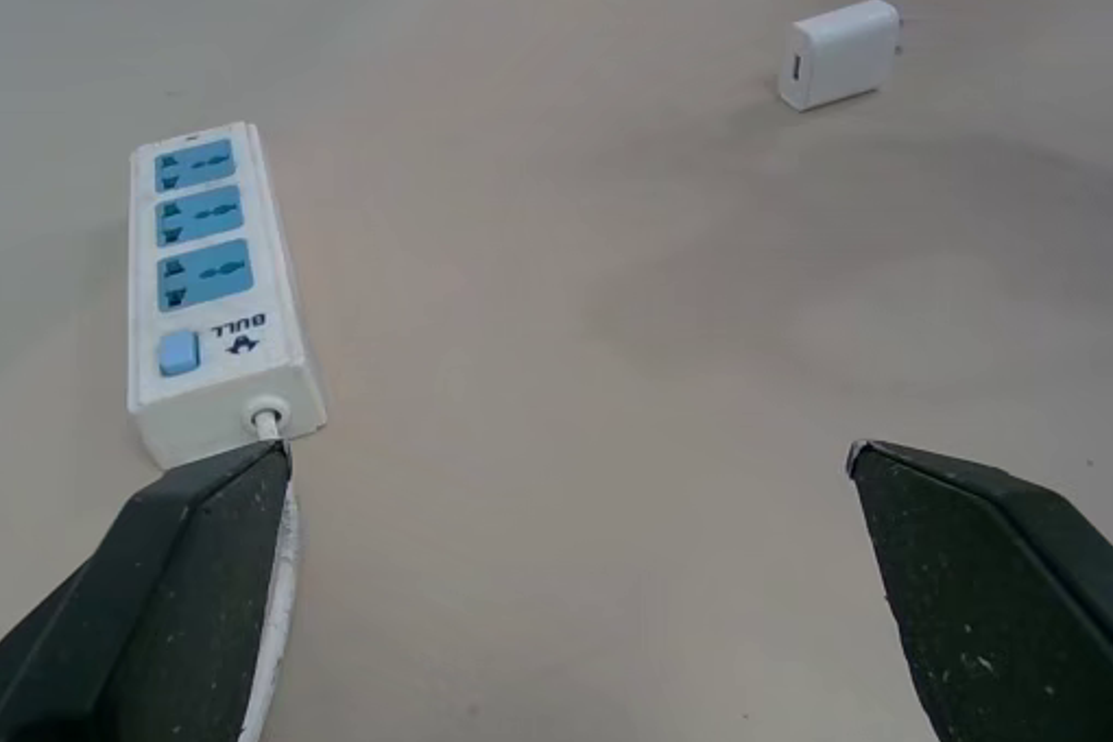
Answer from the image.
> I need to know which of the strip at pixel [212, 284] and the charger at pixel [841, 53] is farther from the camera.
I'd go with the charger.
> How wide do my fingers need to spread to hold the charger at pixel [841, 53]?
I'd say 3.7 cm.
> In three-dimensional space, how far apart are the charger at pixel [841, 53] and the strip at pixel [212, 284]?
About 27.8 cm, straight-line.
> Compute the real length of the charger at pixel [841, 53].
Estimated 5.2 cm.
